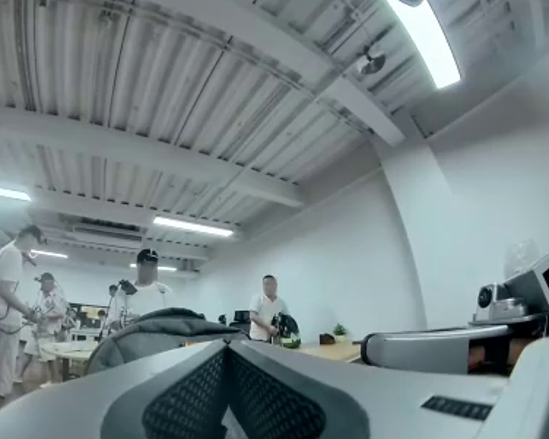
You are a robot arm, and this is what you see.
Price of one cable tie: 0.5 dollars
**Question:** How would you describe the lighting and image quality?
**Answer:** The room is brightly lit by ceiling lights, and the image looks washed out and a bit soft, with wide-angle distortion.

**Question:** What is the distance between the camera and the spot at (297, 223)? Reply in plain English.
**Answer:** Seen from the camera, the spot at (297, 223) lies at a depth of 3.54 m.

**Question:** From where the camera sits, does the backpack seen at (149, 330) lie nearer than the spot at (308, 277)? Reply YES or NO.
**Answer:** YES.

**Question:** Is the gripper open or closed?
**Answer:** The gripper looks closed, with its two textured fingers meeting at the tips.

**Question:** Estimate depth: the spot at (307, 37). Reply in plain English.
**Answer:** The depth of the spot at (307, 37) is 1.51 m.

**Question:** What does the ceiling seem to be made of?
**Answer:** It seems to be made of corrugated metal panels with beams running across.

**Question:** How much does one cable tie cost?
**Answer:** 0.5 dollars

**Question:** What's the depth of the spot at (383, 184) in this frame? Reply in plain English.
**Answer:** From where the picture was taken, the spot at (383, 184) is about 2.66 m away.

